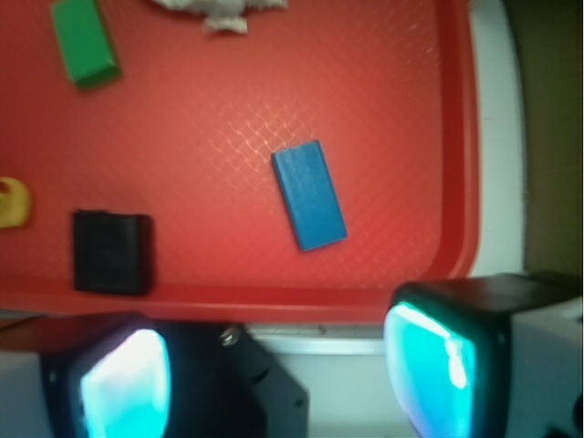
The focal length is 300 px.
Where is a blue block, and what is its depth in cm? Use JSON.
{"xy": [301, 166], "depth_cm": 18.9}
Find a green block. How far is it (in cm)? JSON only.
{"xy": [88, 54], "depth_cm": 18.6}
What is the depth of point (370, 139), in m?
0.205
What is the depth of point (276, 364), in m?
0.181
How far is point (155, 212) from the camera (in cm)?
19.6
